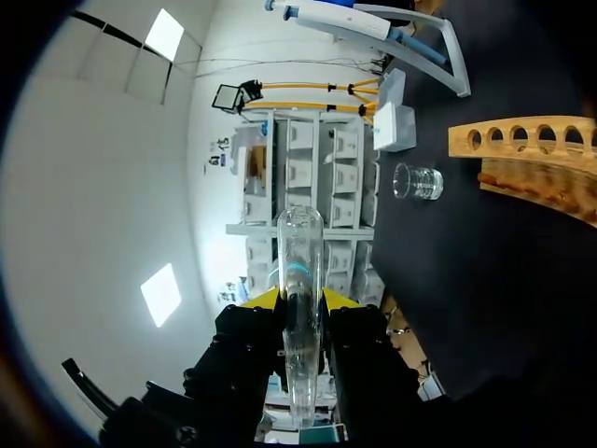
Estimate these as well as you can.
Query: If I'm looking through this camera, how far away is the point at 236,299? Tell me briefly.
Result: The point at 236,299 appears at a camera distance of 2.71 metres.
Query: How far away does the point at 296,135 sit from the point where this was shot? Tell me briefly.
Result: Relative to the camera, the point at 296,135 sits at a depth of 1.67 metres.
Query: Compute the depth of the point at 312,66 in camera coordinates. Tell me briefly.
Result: In this image, the depth of the point at 312,66 is roughly 1.89 metres.
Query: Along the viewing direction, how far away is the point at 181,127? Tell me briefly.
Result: The distance between the lens and the point at 181,127 is 1.99 metres.
